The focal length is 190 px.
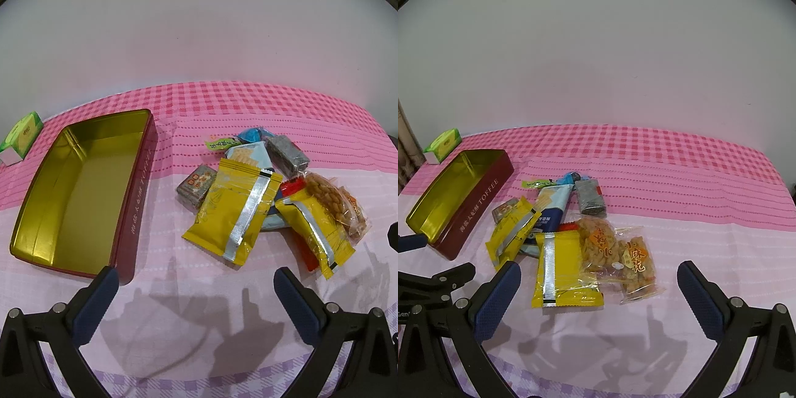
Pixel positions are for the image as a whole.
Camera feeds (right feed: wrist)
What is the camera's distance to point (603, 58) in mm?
340

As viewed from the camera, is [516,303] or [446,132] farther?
[446,132]

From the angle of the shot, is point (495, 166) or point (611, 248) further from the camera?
point (495, 166)

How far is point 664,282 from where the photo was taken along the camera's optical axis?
20.1 centimetres

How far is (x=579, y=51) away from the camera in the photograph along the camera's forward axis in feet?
1.094

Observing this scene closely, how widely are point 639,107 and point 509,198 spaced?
1.170 feet

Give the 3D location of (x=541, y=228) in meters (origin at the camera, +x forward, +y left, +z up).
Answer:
(0.242, 0.074, -0.039)

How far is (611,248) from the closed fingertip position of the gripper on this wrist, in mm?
86

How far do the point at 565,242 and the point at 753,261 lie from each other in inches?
10.75

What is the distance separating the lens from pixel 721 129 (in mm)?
383

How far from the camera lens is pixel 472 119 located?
0.517 meters

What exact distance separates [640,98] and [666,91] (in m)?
0.066

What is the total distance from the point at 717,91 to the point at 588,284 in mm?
474

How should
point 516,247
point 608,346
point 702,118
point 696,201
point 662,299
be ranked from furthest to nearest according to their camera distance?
point 702,118 → point 696,201 → point 516,247 → point 662,299 → point 608,346

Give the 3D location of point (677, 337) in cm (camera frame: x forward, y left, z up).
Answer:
(15.2, -8.9, -15.4)

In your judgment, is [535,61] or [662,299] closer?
[662,299]

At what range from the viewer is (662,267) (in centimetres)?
21.5

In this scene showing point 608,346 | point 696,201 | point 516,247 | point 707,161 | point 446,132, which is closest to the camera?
point 608,346

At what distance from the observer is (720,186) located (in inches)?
11.68

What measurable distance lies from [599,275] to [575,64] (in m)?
0.439

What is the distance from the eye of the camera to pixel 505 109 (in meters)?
0.477

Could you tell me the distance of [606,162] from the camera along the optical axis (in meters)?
0.358

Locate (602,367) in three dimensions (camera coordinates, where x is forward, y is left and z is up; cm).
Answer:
(14.0, -0.5, -17.9)

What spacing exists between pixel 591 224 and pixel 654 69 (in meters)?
0.365

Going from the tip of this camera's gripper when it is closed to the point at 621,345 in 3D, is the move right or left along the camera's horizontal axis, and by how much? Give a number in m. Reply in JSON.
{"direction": "right", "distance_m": 0.023}

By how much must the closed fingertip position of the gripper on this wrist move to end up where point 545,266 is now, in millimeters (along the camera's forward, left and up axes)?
(61, 59, -30)

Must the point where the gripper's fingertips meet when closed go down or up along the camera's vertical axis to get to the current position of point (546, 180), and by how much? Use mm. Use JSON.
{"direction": "up", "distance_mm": 74}
